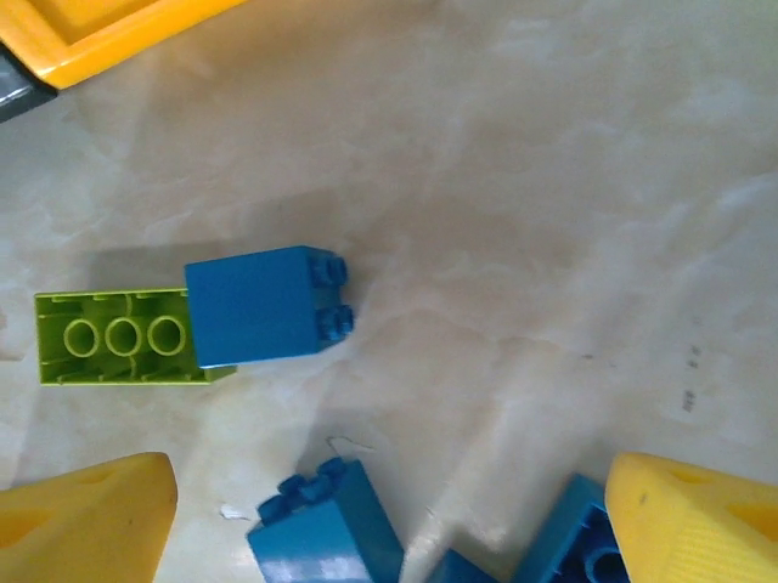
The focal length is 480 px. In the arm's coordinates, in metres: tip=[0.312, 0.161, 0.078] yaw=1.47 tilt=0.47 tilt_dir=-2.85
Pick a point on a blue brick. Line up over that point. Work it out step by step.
Blue brick: pixel (574, 549)
Going straight down, the gripper lands at: (430, 395)
Gap right in the picture ≈ 0.044 m
Gap up in the picture ≈ -0.042 m
Picture right, in the arm's axes = (cos(yaw), sin(yaw)) = (cos(1.47), sin(1.47)) = (0.101, 0.995)
Picture up, in the arm's axes = (-sin(yaw), cos(yaw)) = (-0.995, 0.101)
Move = gap right · picture right + gap up · picture up = 0.044 · (0.101, 0.995) + (-0.042) · (-0.995, 0.101) = (0.046, 0.040) m
New position = tip + move = (0.312, 0.161) + (0.046, 0.040) = (0.358, 0.201) m
Distance to move = √(0.046² + 0.040²) = 0.061 m
Lined up before the move (within 0.02 m)? 0.061 ≥ 0.02, so no
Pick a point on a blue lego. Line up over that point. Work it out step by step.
Blue lego: pixel (269, 304)
Going straight down, the gripper lands at: (430, 395)
Gap right in the picture ≈ -0.042 m
Gap up in the picture ≈ 0.032 m
Picture right, in the arm's axes = (cos(yaw), sin(yaw)) = (cos(1.47), sin(1.47)) = (0.101, 0.995)
Picture up, in the arm's axes = (-sin(yaw), cos(yaw)) = (-0.995, 0.101)
Move = gap right · picture right + gap up · picture up = -0.042 · (0.101, 0.995) + 0.032 · (-0.995, 0.101) = (-0.036, -0.039) m
New position = tip + move = (0.312, 0.161) + (-0.036, -0.039) = (0.276, 0.122) m
Distance to move = √((-0.036)² + (-0.039)²) = 0.053 m
Lined up before the move (within 0.02 m)? 0.053 ≥ 0.02, so no
